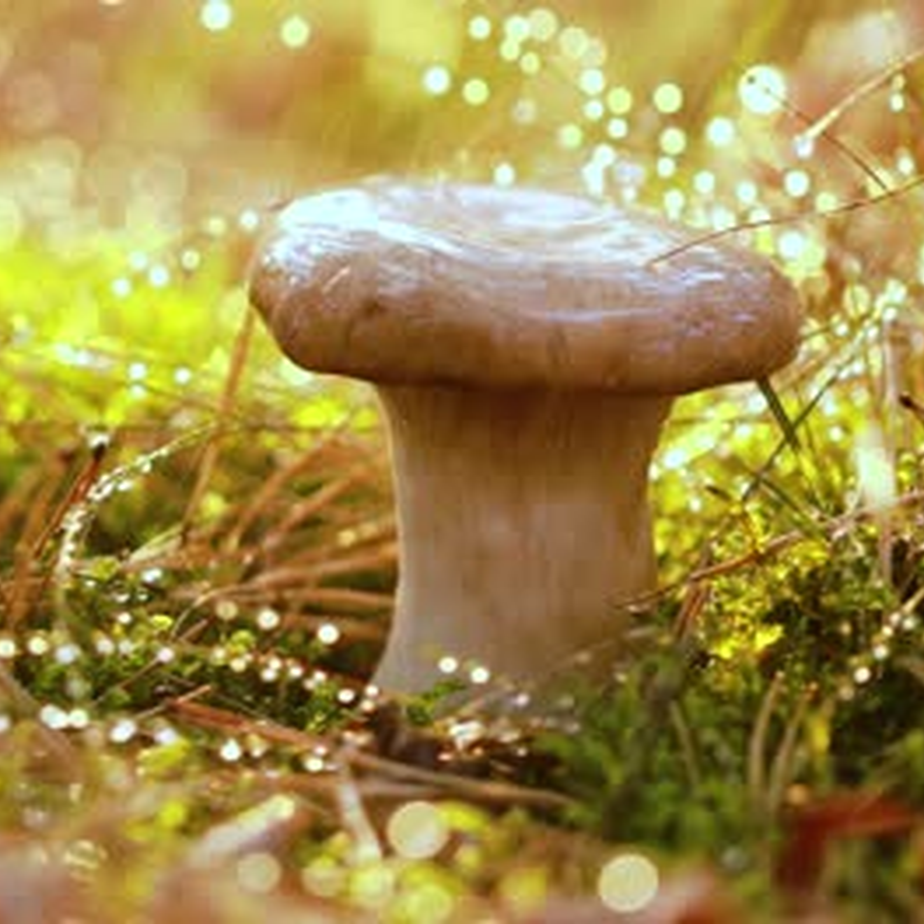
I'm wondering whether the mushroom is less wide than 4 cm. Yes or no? No
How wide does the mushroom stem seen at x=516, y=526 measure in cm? 3.6
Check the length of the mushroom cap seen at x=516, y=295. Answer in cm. 6.3
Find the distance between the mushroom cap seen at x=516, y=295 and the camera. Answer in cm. 29.9
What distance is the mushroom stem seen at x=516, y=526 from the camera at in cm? 33.2
